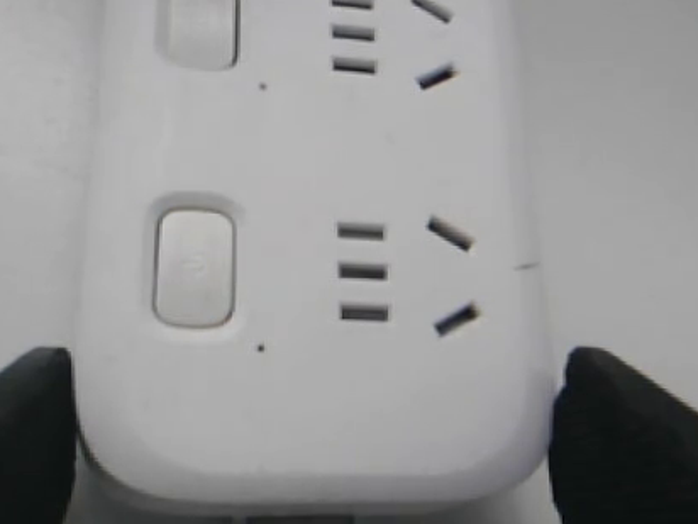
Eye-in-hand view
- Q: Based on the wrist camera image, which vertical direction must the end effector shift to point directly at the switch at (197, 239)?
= up
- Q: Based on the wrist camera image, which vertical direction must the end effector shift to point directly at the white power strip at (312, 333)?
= up
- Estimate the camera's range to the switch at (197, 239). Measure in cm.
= 10.8
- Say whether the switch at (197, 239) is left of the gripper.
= yes
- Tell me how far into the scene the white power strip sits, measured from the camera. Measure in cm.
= 10.6
